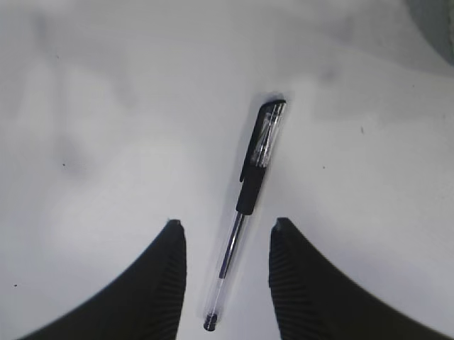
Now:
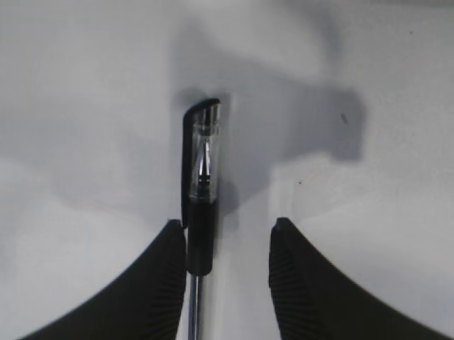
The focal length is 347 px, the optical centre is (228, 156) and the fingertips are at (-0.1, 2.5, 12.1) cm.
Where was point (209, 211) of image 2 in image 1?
[260, 172]
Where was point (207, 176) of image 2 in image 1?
[266, 147]
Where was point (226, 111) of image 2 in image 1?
[288, 109]
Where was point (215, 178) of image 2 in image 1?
[270, 151]
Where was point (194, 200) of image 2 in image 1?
[253, 161]
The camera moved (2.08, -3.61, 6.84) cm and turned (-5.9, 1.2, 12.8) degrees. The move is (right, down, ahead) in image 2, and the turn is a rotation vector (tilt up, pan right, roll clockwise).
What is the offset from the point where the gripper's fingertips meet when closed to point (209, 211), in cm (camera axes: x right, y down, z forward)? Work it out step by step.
Same point in image 1: (260, 172)
Lens distortion: small
Corrected for the turn = (260, 172) rotated by (5.9, -1.2, -12.8) degrees = (252, 130)
Parallax in y = 130 − 211 = -81 px
Pixels from centre = 130 − 156 = -26 px
Depth = (focal length × move down − pixels from centre × move ahead) ÷ parallax = (347 × (-3.61) − (-26) × 6.84) ÷ (-81) = (-1252.67 − (-177.84)) ÷ (-81) = -1074.83 ÷ (-81) = 13.3 cm
Right of the camera = (x − centre x) × depth ÷ focal length = (209 − 228) × 13.3 ÷ 347 = -0.7 cm
Down from the camera = (y − centre y) × depth ÷ focal length = (211 − 156) × 13.3 ÷ 347 = 2.1 cm
Offset = (right, down, depth) − fingertips = (-0.7, 2.1, 13.3) − (-0.1, 2.5, 12.1) = (-0.6, -0.4, 1.2) cm
Between the fingers? maybe
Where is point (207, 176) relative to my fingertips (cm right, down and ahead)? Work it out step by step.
Same point in image 1: (266, 147)
Lens distortion: small
Corrected for the turn = (266, 147) rotated by (5.9, -1.2, -12.8) degrees = (252, 104)
Parallax in y = 104 − 176 = -72 px
Pixels from centre = 104 − 156 = -52 px
Depth = (focal length × move down − pixels from centre × move ahead) ÷ parallax = (347 × (-3.61) − (-52) × 6.84) ÷ (-72) = (-1252.67 − (-355.68)) ÷ (-72) = -896.99 ÷ (-72) = 12.5 cm
Right of the camera = (x − centre x) × depth ÷ focal length = (207 − 228) × 12.5 ÷ 347 = -0.8 cm
Down from the camera = (y − centre y) × depth ÷ focal length = (176 − 156) × 12.5 ÷ 347 = 0.7 cm
Offset = (right, down, depth) − fingertips = (-0.8, 0.7, 12.5) − (-0.1, 2.5, 12.1) = (-0.7, -1.8, 0.4) cm
Between the fingers? maybe
